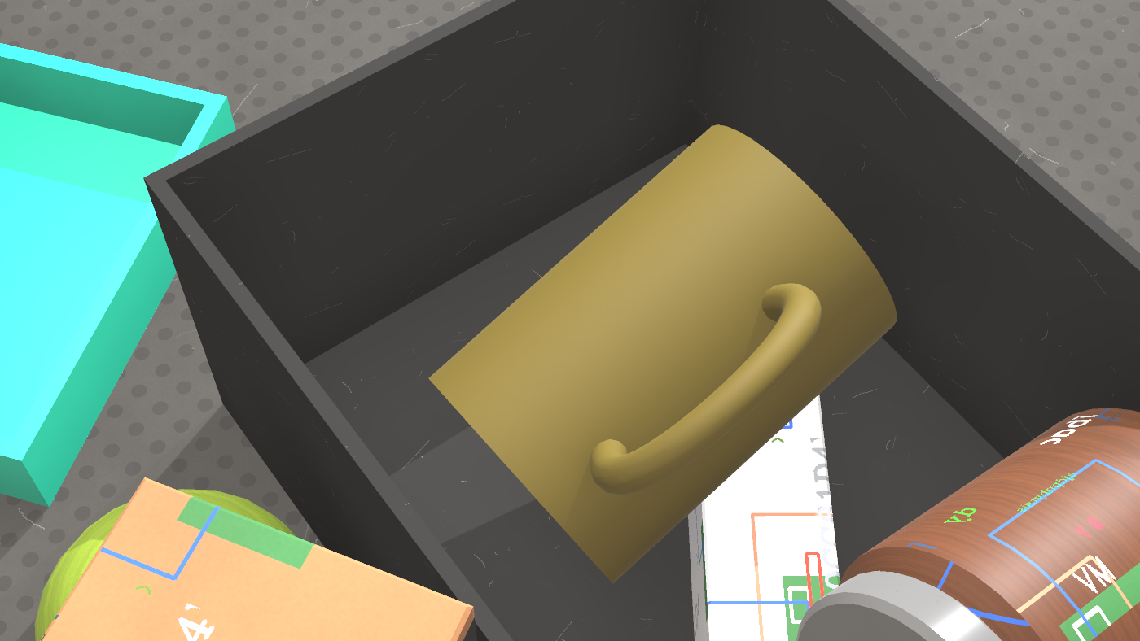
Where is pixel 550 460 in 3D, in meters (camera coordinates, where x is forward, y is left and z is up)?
(0.406, 0.005, -0.037)

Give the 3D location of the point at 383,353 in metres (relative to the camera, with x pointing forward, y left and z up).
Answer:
(0.528, 0.064, -0.011)

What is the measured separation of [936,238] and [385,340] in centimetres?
18.7

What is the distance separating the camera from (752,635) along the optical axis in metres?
0.423

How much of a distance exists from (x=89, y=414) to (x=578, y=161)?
0.611 ft

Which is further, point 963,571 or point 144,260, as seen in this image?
point 144,260

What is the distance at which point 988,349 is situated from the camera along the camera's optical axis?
482 mm

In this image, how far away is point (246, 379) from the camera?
449 millimetres

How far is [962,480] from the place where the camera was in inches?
19.76

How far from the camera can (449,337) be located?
0.531 m

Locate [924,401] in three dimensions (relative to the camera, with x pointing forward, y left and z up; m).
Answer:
(0.518, -0.119, -0.027)

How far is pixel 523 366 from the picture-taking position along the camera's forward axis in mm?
415

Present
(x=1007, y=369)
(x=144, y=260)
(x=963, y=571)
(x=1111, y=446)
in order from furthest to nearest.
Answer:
(x=144, y=260) > (x=1007, y=369) > (x=1111, y=446) > (x=963, y=571)

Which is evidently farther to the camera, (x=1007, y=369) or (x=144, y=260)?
(x=144, y=260)

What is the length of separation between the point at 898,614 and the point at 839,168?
0.611 feet

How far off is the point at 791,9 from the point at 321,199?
0.156 m

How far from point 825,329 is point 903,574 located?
0.077 meters

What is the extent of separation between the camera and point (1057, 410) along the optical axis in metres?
0.468

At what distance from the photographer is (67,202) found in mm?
563

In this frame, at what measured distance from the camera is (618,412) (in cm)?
40.8

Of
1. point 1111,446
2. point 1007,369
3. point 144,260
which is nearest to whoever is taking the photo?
point 1111,446

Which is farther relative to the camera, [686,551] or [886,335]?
[886,335]

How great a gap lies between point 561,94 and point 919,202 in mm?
121
